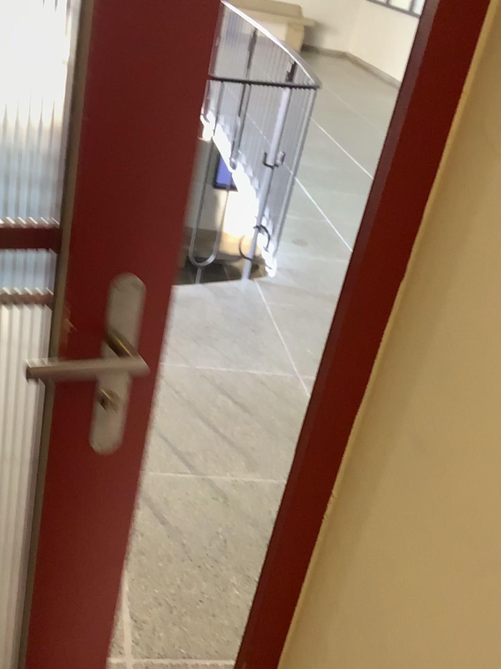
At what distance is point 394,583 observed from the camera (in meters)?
0.43

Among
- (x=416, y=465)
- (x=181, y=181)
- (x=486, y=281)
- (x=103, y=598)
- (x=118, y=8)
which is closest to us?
(x=486, y=281)

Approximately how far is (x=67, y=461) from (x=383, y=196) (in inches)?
23.8

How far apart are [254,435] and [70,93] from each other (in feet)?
6.34

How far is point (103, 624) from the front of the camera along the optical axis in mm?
1071

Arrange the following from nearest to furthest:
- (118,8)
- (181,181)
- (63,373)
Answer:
(118,8) < (181,181) < (63,373)

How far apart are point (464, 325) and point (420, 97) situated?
13 centimetres

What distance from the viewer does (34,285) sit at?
3.88 feet

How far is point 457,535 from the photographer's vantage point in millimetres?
374

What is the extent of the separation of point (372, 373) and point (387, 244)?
0.08 meters

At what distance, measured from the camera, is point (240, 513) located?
2.23 meters

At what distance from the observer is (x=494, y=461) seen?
35cm

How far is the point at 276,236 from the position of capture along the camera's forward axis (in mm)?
3886

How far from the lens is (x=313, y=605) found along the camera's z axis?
546 mm

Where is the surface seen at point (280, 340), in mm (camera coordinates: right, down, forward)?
(124, 24, 3272)

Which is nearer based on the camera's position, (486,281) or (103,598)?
(486,281)

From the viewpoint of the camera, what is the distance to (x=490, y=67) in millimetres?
395

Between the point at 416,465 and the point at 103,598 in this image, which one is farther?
the point at 103,598

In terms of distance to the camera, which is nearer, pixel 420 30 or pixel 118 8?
pixel 420 30

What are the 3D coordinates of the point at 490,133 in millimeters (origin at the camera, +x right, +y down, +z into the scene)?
(114, -95, 385)

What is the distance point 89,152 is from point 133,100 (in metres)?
0.06

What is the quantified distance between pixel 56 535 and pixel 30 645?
179 millimetres

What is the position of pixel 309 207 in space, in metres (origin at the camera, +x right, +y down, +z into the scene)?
(0.37, -0.78, 4.92)
